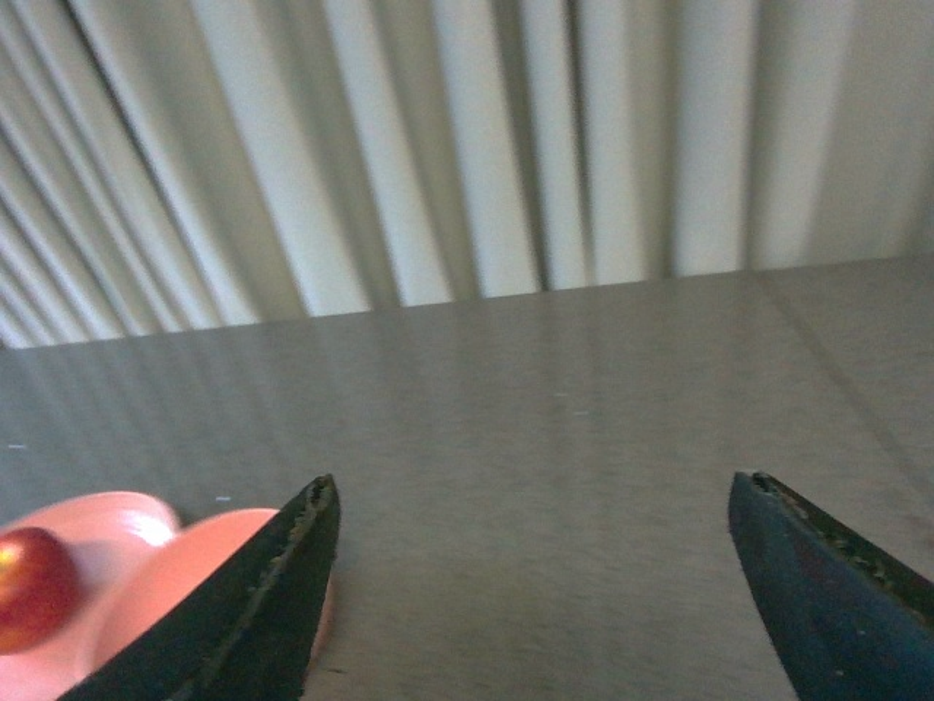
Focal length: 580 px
The TCP must translate sideways to align with the apple, by 29.4 centimeters left.
Along where the gripper points, the separation between its tips and the apple is 18.0 centimeters.
The vertical component of the apple's offset from the gripper axis, in the wrist image, is 25.3 centimeters down.
